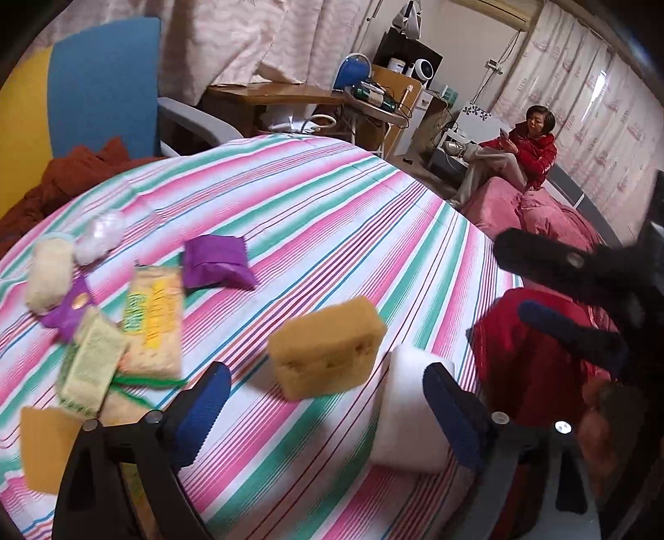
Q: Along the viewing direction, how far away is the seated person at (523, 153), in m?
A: 1.116 meters
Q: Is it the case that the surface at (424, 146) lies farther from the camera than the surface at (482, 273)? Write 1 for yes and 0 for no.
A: 1
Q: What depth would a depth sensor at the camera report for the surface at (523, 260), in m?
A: 0.075 meters
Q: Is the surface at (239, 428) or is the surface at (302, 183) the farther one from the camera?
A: the surface at (302, 183)
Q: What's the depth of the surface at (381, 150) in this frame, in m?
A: 1.640 meters
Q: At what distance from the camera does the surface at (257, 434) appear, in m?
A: 0.146 meters
